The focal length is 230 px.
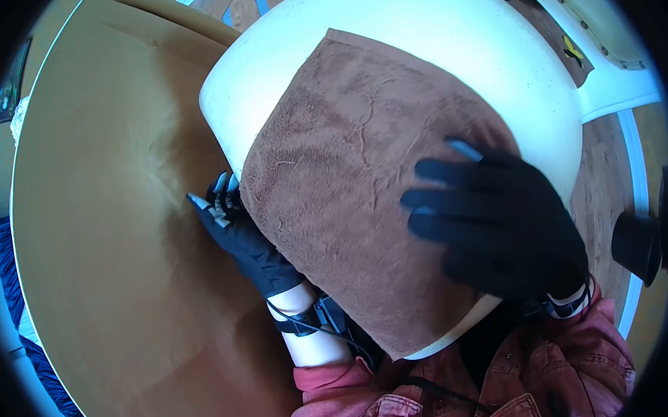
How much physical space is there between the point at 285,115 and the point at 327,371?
333 millimetres

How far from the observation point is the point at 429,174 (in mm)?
179

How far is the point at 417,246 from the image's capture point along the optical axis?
0.188m

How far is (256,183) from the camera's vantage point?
236 mm

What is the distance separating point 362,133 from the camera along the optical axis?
0.643 feet

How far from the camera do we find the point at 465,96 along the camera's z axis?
16.3cm

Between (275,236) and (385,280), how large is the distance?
0.130 m

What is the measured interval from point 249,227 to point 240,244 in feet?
0.081

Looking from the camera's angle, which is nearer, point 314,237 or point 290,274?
point 314,237

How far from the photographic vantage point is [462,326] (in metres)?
0.198

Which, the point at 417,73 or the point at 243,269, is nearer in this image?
the point at 417,73

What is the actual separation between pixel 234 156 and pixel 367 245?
0.189 meters

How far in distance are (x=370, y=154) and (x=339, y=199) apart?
0.163 feet

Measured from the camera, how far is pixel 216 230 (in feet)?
0.825

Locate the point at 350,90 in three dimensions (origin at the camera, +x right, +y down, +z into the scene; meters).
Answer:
(0.016, -0.112, 0.195)

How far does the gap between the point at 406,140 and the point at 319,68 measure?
0.381 ft

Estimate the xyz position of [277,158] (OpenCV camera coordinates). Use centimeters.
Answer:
(-5.5, -5.0, 21.7)

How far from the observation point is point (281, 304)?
0.924 ft

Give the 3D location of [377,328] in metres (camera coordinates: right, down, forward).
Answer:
(0.049, 0.132, 0.223)

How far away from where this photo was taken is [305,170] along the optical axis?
0.711 feet

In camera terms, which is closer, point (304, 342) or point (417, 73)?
point (417, 73)
